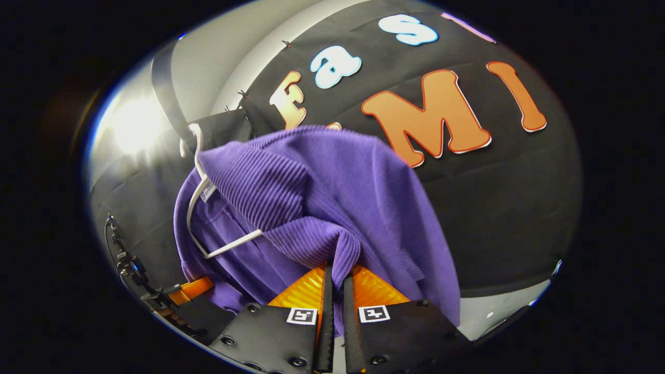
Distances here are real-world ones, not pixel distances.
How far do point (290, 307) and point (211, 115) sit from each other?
143.1 centimetres

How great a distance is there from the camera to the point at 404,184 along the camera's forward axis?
0.14m

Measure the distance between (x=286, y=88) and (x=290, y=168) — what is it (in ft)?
2.88

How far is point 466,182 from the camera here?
44.7 cm

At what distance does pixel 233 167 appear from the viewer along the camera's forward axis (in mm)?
117

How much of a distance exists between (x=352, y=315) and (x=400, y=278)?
3.75 inches

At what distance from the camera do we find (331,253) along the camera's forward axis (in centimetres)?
12.1

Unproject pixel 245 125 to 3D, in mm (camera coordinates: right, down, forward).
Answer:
(-645, -549, 1018)

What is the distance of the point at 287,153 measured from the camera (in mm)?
129

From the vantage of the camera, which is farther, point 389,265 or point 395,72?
point 395,72

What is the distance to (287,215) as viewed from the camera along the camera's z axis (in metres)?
0.12

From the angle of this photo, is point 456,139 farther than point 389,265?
Yes

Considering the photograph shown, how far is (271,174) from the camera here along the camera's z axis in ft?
0.38

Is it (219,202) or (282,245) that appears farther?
(219,202)

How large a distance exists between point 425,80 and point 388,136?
28.5 cm

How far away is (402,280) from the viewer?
0.13 m

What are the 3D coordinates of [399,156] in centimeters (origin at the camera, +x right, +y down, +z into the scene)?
(23.8, -14.3, 55.4)

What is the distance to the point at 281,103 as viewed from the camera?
773 millimetres

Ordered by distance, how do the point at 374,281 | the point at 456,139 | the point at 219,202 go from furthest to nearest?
the point at 456,139 → the point at 219,202 → the point at 374,281

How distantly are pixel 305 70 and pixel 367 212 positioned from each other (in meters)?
0.86

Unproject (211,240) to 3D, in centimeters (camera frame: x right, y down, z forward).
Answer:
(-18.4, 8.4, 19.0)

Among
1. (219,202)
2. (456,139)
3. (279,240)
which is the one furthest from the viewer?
(456,139)
